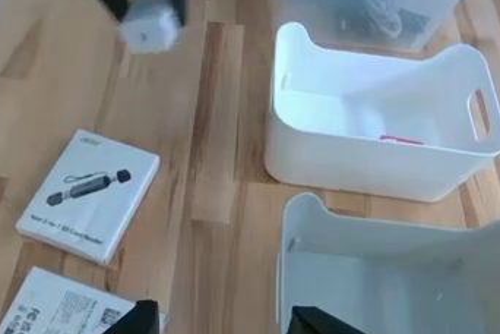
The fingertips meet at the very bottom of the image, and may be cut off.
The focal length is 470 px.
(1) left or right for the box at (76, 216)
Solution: Relative to my fingers, the box at (76, 216) is on my left.
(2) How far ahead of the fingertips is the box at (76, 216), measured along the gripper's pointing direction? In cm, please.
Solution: Moving straight along its axis, the tool tip reaches the level of the box at (76, 216) after 28.6 cm.
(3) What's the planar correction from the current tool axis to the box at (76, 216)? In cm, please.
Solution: The sideways and vertical offset from the gripper's axis to the box at (76, 216) is 10.2 cm to the left and 6.9 cm down.
